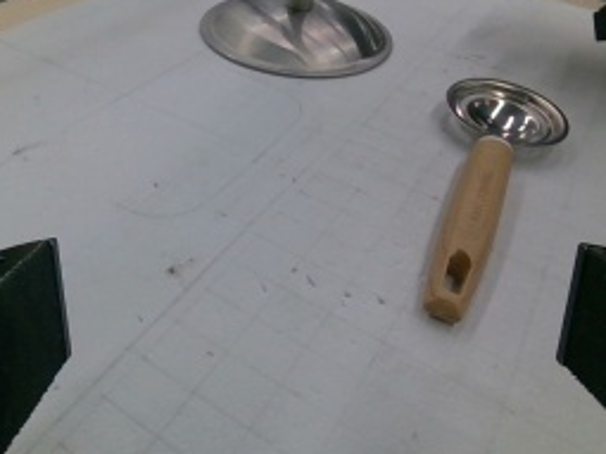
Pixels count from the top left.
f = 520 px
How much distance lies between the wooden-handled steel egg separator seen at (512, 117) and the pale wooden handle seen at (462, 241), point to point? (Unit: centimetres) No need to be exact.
14
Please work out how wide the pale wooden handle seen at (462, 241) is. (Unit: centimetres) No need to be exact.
2
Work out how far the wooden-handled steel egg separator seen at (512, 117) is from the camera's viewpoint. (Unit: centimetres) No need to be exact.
32
